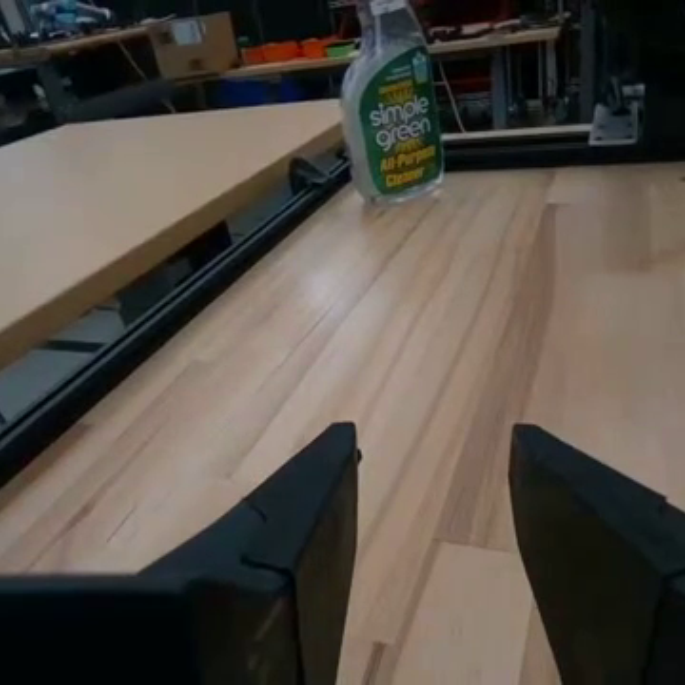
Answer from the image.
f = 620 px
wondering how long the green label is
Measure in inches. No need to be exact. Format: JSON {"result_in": 5}
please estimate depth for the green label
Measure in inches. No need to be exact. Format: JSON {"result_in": 25}
